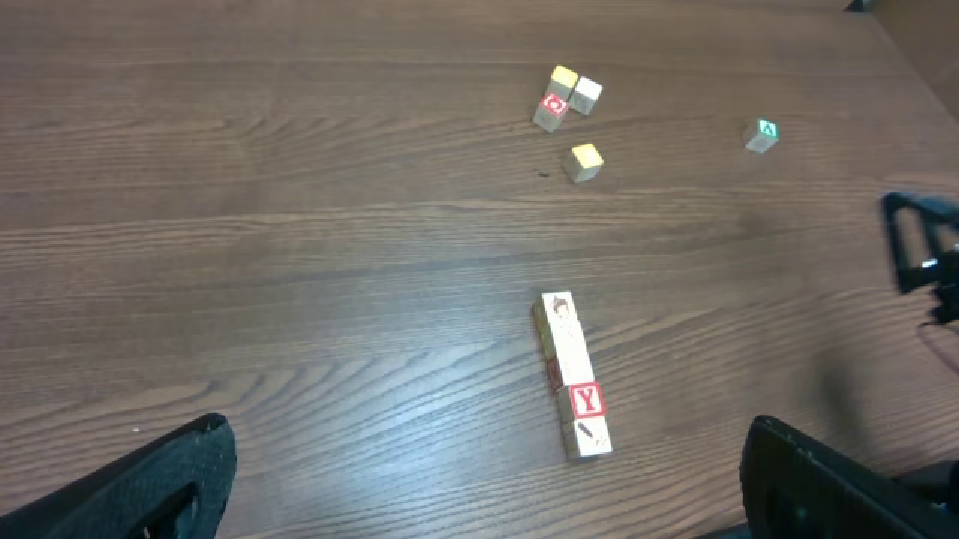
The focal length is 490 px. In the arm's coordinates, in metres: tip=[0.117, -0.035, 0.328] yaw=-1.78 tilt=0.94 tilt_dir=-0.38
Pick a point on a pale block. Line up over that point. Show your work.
Pale block: pixel (588, 440)
Spot straight below the gripper: (379, 496)
Error right in the picture ≈ 0.170 m
Error up in the picture ≈ 0.045 m
Picture right, in the arm's axes = (cos(yaw), sin(yaw)) = (cos(-1.78), sin(-1.78)) = (-0.208, -0.978)
Picture up, in the arm's axes = (-sin(yaw), cos(yaw)) = (0.978, -0.208)
Move = error right × picture right + error up × picture up = 0.170 × (-0.208, -0.978) + 0.045 × (0.978, -0.208) = (0.009, -0.176) m
New position = tip + move = (0.117, -0.035) + (0.009, -0.176) = (0.126, -0.211) m
Distance to move = √(0.009² + (-0.176)²) = 0.176 m
Lined up before moving (within 0.02 m)? 0.176 ≥ 0.02, so no
